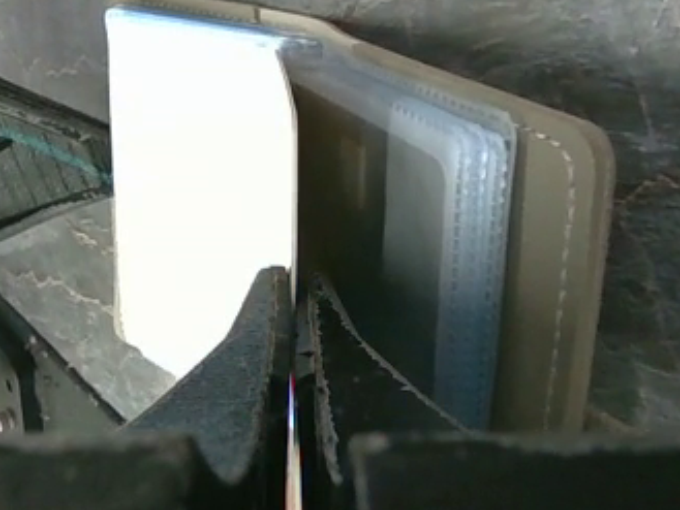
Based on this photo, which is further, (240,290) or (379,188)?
(240,290)

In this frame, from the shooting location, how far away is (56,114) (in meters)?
0.208

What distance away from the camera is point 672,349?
126 millimetres

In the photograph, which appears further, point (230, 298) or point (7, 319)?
point (7, 319)

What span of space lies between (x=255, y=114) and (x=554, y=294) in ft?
0.243

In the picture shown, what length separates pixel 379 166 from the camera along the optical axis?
14.1 cm

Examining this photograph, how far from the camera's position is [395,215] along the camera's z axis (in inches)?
5.52

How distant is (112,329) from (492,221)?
0.612ft

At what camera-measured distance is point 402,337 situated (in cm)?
14.8

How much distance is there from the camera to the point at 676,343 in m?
0.125

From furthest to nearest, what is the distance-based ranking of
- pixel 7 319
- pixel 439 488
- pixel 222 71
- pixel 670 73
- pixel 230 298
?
1. pixel 7 319
2. pixel 230 298
3. pixel 222 71
4. pixel 670 73
5. pixel 439 488

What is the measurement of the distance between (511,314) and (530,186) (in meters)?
0.022

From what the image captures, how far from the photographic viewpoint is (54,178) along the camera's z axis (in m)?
0.211

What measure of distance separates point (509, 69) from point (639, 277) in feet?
0.127

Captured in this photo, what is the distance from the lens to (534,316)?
0.422 feet

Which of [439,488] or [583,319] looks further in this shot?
[583,319]

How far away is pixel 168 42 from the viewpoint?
17.9 centimetres

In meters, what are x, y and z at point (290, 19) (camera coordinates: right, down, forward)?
(-0.010, -0.049, 0.166)

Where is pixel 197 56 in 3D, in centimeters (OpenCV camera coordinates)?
(-3.1, -4.4, 17.5)

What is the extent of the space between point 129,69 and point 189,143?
0.086 feet

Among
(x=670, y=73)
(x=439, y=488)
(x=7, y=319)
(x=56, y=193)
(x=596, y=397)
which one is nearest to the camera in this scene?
(x=439, y=488)

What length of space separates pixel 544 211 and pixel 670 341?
0.091 ft

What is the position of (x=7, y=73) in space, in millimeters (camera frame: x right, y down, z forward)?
(-122, -67, 287)
